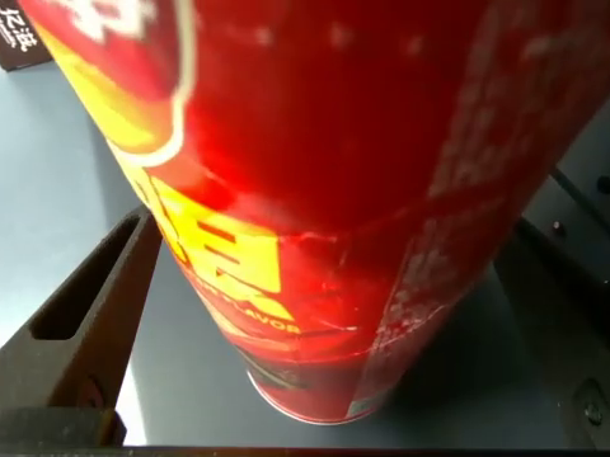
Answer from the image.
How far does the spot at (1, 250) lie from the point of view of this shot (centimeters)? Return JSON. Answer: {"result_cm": 20.9}
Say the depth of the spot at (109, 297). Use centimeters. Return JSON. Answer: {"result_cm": 8.6}
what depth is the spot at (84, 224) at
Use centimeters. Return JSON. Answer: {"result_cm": 21.8}
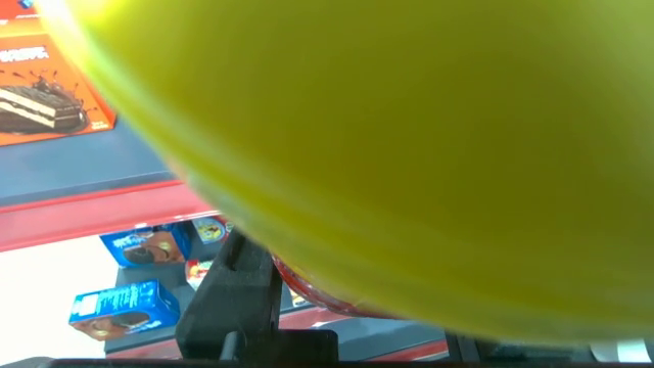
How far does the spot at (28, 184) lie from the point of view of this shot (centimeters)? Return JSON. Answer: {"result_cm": 28.7}
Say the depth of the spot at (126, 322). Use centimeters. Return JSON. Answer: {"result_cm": 54.9}
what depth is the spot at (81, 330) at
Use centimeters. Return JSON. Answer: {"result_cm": 53.6}
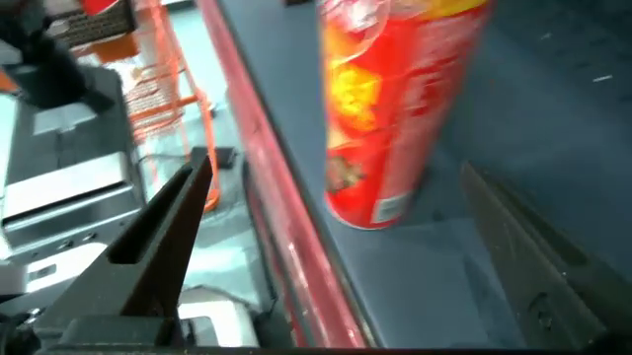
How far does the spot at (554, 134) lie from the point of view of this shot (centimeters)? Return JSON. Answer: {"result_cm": 29.2}
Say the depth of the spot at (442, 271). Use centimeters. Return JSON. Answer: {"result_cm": 22.9}
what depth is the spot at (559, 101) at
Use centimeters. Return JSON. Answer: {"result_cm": 31.0}
